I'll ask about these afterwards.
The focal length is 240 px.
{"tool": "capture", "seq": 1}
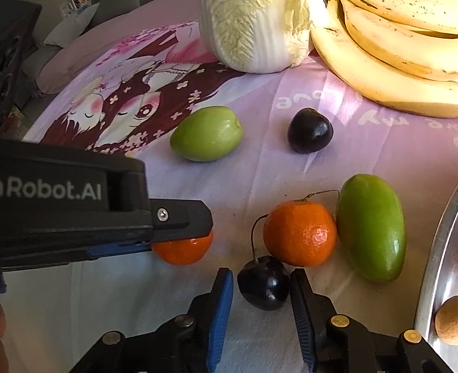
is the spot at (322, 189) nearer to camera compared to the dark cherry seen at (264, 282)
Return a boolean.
False
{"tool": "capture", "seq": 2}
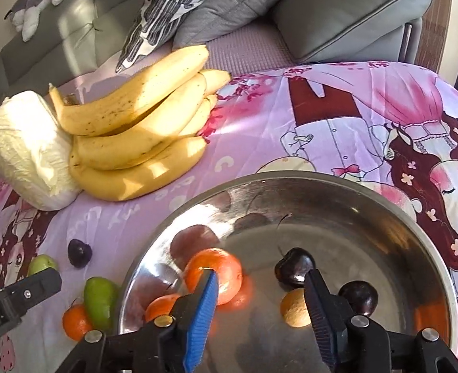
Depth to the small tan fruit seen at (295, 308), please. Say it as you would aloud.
Thirteen centimetres.
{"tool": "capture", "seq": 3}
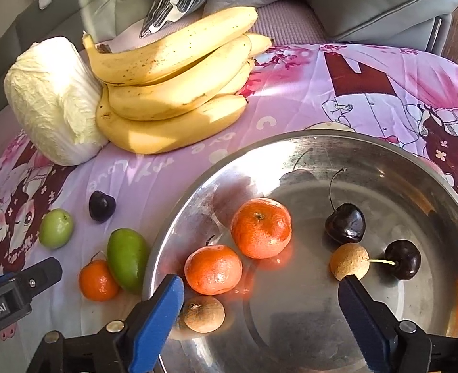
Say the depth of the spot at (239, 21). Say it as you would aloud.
Twenty centimetres.
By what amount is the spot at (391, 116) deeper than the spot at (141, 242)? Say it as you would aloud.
Three centimetres.
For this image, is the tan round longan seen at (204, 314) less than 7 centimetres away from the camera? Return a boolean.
False
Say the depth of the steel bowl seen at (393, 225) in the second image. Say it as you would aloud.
Fourteen centimetres.
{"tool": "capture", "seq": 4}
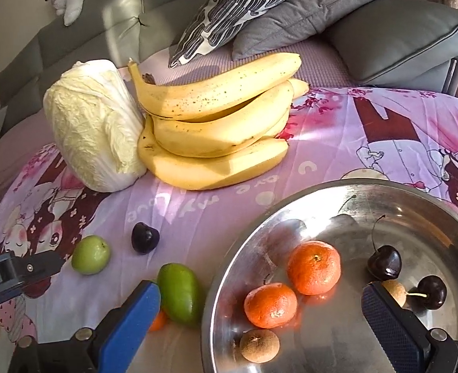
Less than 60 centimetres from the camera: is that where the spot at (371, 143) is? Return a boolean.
True
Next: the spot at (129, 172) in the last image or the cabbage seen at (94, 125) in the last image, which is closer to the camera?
The cabbage seen at (94, 125) in the last image.
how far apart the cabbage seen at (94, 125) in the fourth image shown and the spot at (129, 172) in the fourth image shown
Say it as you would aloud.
Eight centimetres.
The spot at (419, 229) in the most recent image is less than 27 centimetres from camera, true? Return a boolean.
True
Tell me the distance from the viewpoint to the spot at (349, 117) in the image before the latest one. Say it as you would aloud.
Twenty-two centimetres.
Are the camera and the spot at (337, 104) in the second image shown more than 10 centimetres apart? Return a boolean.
True
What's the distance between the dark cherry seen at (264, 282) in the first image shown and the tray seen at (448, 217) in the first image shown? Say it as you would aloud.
Ten centimetres.
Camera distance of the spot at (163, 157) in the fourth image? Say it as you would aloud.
Twenty-six centimetres.
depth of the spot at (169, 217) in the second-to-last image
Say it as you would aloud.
Seventeen centimetres.
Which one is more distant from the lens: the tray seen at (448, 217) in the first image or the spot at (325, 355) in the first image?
The tray seen at (448, 217) in the first image.
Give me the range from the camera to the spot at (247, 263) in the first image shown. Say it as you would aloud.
Twelve centimetres.
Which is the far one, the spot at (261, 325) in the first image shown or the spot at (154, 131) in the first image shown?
The spot at (154, 131) in the first image shown.
